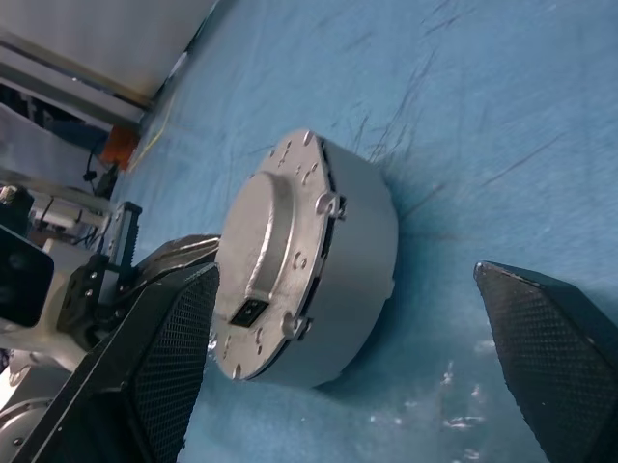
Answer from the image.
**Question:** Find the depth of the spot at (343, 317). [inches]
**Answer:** approx. 4.5 in

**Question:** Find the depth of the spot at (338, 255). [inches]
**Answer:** approx. 4.4 in

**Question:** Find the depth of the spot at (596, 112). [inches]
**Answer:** approx. 4.0 in

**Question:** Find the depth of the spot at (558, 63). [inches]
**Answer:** approx. 4.5 in

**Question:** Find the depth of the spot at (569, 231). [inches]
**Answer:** approx. 3.8 in

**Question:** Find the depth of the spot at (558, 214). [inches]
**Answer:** approx. 4.0 in

